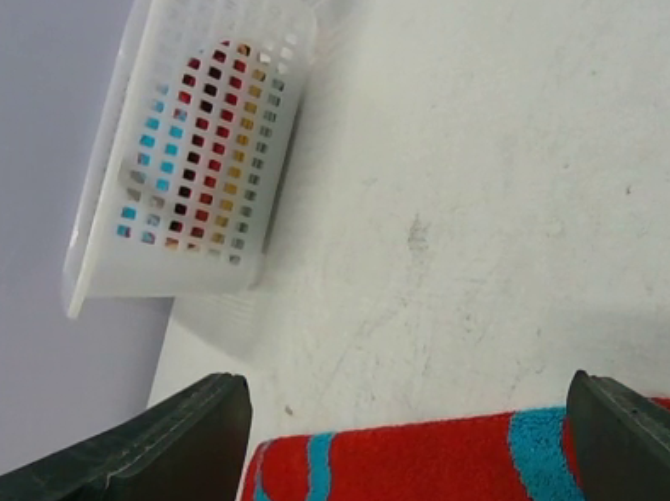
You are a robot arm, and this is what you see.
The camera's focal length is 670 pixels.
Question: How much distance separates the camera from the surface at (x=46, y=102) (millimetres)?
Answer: It's 708 millimetres away.

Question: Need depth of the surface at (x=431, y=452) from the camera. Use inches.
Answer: Around 8.1 inches.

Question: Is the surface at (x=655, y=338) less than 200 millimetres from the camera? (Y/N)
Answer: Y

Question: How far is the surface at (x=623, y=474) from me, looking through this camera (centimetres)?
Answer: It's 10.6 centimetres away.

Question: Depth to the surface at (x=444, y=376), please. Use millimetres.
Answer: The depth is 225 millimetres.

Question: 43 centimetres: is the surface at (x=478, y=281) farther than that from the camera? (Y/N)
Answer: N

